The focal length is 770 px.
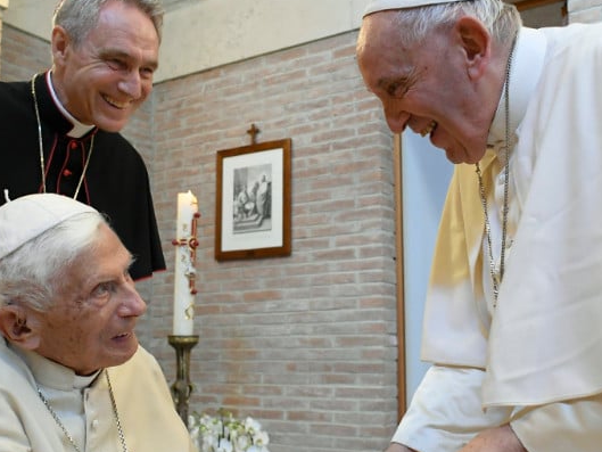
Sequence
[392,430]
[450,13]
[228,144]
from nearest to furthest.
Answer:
[450,13] → [392,430] → [228,144]

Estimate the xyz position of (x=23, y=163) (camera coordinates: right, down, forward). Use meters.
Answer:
(-0.84, -0.19, 2.43)

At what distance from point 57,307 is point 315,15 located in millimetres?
4313

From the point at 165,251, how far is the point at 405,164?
2.24 meters

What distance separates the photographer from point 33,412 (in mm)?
1643

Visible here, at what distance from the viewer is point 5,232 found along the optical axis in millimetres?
1679

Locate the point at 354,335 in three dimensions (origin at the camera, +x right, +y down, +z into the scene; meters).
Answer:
(0.35, 0.72, 5.01)

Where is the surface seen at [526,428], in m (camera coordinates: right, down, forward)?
(0.33, 0.30, 1.10)

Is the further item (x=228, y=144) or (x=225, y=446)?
(x=228, y=144)

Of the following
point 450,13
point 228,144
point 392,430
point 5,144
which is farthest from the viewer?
point 228,144

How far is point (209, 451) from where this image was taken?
3.65m

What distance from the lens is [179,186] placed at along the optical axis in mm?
6255

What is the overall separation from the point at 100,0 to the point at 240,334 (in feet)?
11.8

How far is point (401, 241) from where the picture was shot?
511cm

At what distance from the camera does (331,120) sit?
5387mm

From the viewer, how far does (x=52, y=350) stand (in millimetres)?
1713

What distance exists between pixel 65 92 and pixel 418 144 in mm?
3329

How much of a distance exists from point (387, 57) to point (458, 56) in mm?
133

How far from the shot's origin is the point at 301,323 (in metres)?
5.30

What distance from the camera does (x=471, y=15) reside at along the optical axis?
56.7 inches

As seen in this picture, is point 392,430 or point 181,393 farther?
point 392,430

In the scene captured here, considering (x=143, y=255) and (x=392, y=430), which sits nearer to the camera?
(x=143, y=255)

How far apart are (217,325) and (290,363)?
0.72 meters
